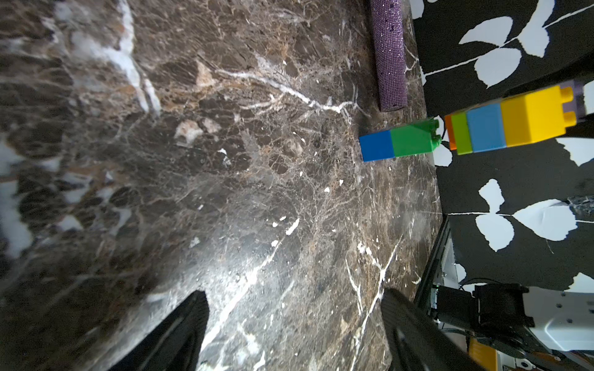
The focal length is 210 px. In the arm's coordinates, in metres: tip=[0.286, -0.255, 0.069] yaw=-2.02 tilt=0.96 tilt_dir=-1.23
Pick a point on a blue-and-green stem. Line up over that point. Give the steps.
Blue-and-green stem: at (395, 144)
Where the gripper would land: (231, 274)
Gap right in the picture ≈ 0.180 m
Gap up in the picture ≈ 0.110 m
Picture right, in the arm's axes = (cos(yaw), sin(yaw)) = (cos(-2.02), sin(-2.02)) = (-0.434, -0.901)
Picture up, in the arm's axes = (-sin(yaw), cos(yaw)) = (0.901, -0.434)
Move = gap right · picture right + gap up · picture up = 0.180 · (-0.434, -0.901) + 0.110 · (0.901, -0.434) = (0.021, -0.210) m
Goal = tip + move = (0.286, -0.255) + (0.021, -0.210) = (0.307, -0.465) m
Distance to move = √(0.021² + (-0.210)²) = 0.211 m
Already lined up (within 0.02 m)? 0.211 ≥ 0.02, so no
